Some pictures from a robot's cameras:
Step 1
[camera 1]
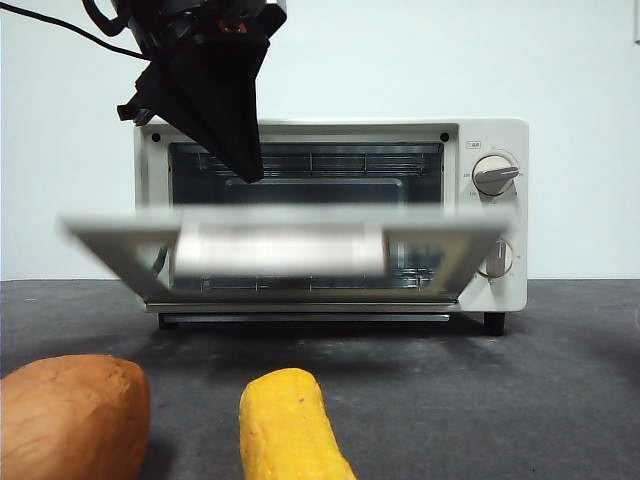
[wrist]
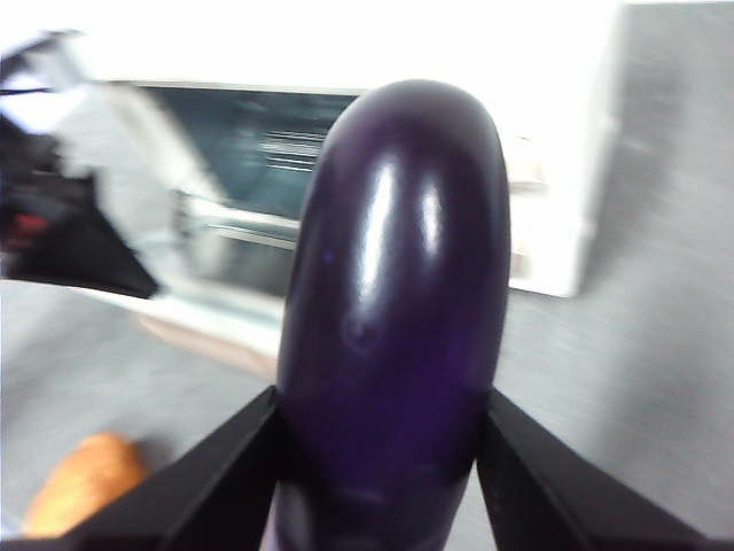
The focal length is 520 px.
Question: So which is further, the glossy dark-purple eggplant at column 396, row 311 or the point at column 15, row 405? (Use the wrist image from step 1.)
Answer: the point at column 15, row 405

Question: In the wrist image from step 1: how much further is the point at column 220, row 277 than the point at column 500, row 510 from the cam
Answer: around 16.8 inches

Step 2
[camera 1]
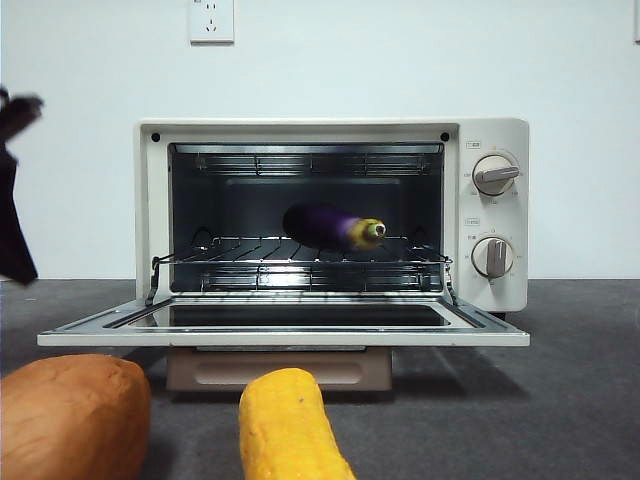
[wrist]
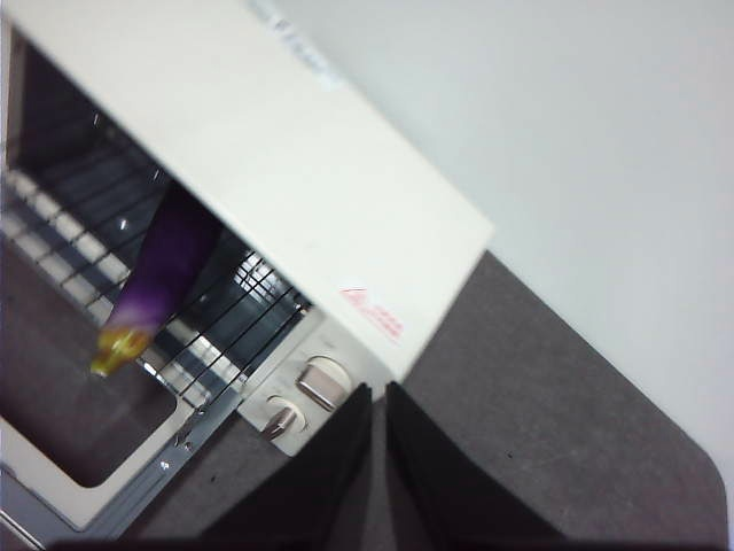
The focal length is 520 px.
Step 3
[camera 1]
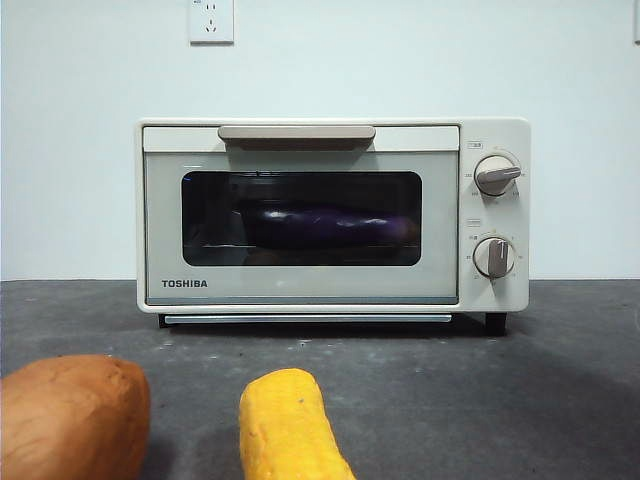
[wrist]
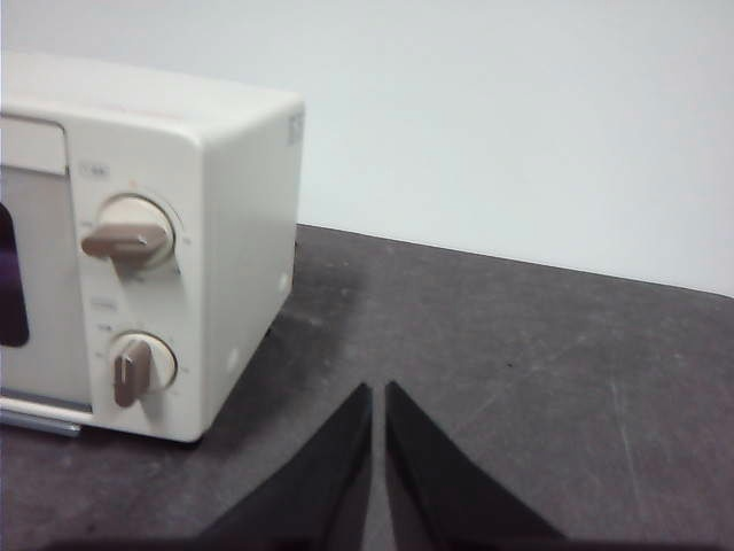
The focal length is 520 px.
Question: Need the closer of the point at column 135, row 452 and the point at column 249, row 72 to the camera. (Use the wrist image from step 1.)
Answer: the point at column 249, row 72

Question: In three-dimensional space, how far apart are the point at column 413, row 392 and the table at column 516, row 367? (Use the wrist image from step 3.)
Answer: around 4.5 inches

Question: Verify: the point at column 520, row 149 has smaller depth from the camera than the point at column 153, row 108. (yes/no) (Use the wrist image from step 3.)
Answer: no

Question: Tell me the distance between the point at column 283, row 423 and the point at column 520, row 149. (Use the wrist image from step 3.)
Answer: around 19.1 inches

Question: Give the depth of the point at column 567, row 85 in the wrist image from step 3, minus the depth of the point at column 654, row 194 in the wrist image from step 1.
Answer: 7.3 inches

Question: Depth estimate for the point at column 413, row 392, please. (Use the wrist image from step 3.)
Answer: around 16.6 inches

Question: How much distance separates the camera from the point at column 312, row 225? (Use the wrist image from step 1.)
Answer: around 3.7 inches

